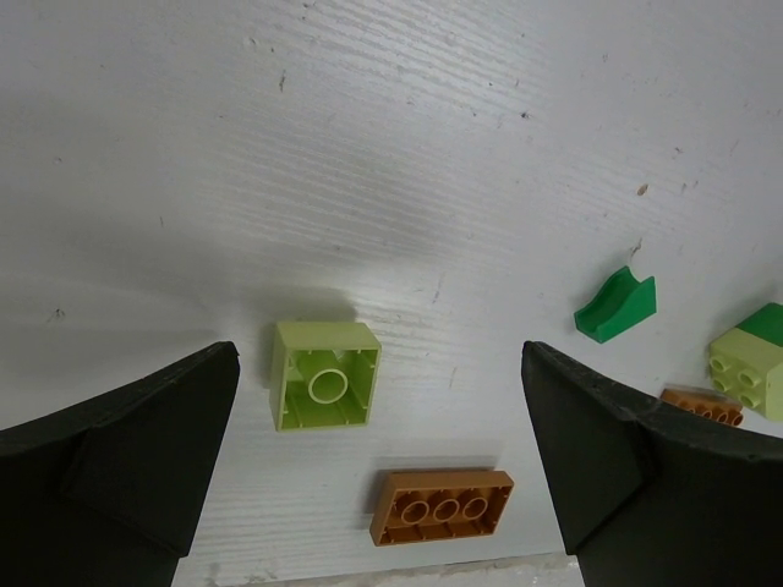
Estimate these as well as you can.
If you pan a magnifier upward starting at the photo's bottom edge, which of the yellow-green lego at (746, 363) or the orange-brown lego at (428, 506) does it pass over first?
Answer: the orange-brown lego
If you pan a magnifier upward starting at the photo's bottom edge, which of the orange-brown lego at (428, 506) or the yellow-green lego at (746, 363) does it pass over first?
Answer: the orange-brown lego
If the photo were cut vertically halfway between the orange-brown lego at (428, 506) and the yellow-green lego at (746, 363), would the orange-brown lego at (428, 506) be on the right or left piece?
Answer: left
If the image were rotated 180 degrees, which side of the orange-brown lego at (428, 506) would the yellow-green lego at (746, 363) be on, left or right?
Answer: left
